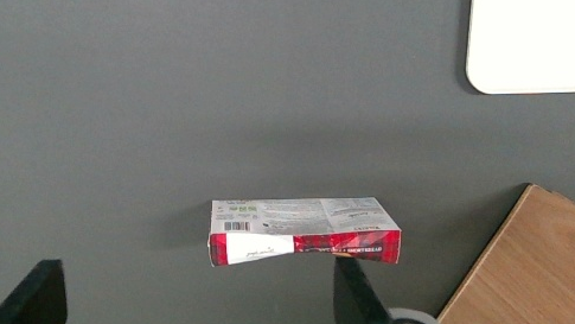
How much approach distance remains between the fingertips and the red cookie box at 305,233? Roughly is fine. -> 33 cm.
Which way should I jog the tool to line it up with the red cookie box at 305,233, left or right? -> Right.
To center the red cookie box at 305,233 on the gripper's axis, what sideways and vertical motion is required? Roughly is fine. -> Right by 10 cm / down by 14 cm.
